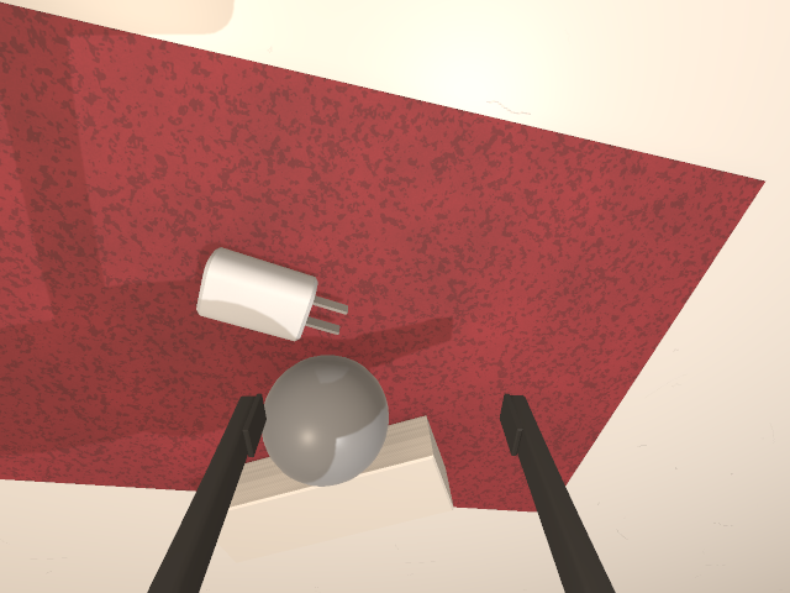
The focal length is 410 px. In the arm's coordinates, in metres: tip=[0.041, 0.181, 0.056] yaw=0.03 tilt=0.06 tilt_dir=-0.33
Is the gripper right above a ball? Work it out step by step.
Ball: pixel (325, 420)
Spot straight below the gripper: (378, 320)
Offset right in the picture ~ -0.025 m
Offset up in the picture ~ -0.014 m
Picture right, in the arm's axes = (cos(yaw), sin(yaw)) = (cos(0.03), sin(0.03)) = (1.000, 0.030)
Picture up, in the arm's axes = (-sin(yaw), cos(yaw)) = (-0.030, 1.000)
Move = offset right * picture right + offset up * picture up = -0.025 * (1.000, 0.030) + (-0.014) * (-0.030, 1.000) = (-0.025, -0.015) m
Target = tip + move = (0.041, 0.181) + (-0.025, -0.015) = (0.016, 0.166) m
Distance to move = sqrt((-0.025)**2 + (-0.015)**2) = 0.029 m
Lined up (within 0.02 m)? 0.029 >= 0.02, so no
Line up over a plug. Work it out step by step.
Plug: pixel (262, 295)
Spot straight below the gripper: (378, 320)
Offset right in the picture ~ -0.052 m
Offset up in the picture ~ 0.030 m
Picture right, in the arm's axes = (cos(yaw), sin(yaw)) = (cos(0.03), sin(0.03)) = (1.000, 0.030)
Picture up, in the arm's axes = (-sin(yaw), cos(yaw)) = (-0.030, 1.000)
Move = offset right * picture right + offset up * picture up = -0.052 * (1.000, 0.030) + 0.030 * (-0.030, 1.000) = (-0.053, 0.028) m
Target = tip + move = (0.041, 0.181) + (-0.053, 0.028) = (-0.012, 0.209) m
Distance to move = sqrt((-0.053)**2 + 0.028**2) = 0.060 m
Already lined up (within 0.02 m)? 0.060 >= 0.02, so no
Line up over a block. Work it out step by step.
Block: pixel (338, 509)
Spot straight below the gripper: (378, 320)
Offset right in the picture ~ -0.025 m
Offset up in the picture ~ -0.114 m
Picture right, in the arm's axes = (cos(yaw), sin(yaw)) = (cos(0.03), sin(0.03)) = (1.000, 0.030)
Picture up, in the arm's axes = (-sin(yaw), cos(yaw)) = (-0.030, 1.000)
Move = offset right * picture right + offset up * picture up = -0.025 * (1.000, 0.030) + (-0.114) * (-0.030, 1.000) = (-0.022, -0.115) m
Target = tip + move = (0.041, 0.181) + (-0.022, -0.115) = (0.019, 0.066) m
Distance to move = sqrt((-0.022)**2 + (-0.115)**2) = 0.117 m
Already lined up (within 0.02 m)? 0.117 >= 0.02, so no
